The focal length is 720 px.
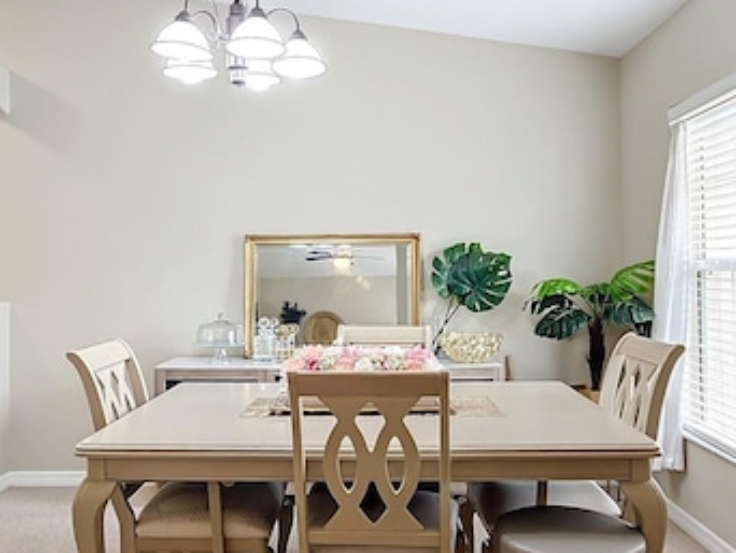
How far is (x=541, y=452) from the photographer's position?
2.09 m

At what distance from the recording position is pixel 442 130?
4.37 m

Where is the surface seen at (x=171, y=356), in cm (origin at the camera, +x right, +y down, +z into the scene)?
(-119, 47, 434)

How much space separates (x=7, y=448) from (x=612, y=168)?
13.1ft

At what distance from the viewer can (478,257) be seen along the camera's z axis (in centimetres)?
422

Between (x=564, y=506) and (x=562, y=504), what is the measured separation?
0.41 ft

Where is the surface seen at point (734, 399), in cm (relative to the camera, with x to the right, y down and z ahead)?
(157, 52, 316)

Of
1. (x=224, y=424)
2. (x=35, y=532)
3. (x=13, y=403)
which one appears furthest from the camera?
(x=13, y=403)

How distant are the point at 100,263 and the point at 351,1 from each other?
2127 millimetres

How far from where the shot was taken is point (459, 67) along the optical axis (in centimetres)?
436

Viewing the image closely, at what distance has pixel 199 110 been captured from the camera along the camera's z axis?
14.2ft

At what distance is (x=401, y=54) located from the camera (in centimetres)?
435

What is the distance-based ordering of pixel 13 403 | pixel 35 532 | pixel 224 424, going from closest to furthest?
1. pixel 224 424
2. pixel 35 532
3. pixel 13 403

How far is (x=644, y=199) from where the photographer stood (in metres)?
4.05

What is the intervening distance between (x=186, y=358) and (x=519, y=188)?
2.24m

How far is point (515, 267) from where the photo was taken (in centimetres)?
439

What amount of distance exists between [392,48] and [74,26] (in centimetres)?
192

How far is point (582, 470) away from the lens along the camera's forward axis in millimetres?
2111

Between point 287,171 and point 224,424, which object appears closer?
point 224,424

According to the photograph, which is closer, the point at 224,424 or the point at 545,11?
the point at 224,424

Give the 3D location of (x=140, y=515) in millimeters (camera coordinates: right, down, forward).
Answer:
(-734, 768, 2340)

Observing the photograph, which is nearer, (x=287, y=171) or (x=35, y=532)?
(x=35, y=532)

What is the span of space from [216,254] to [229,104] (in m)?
0.92
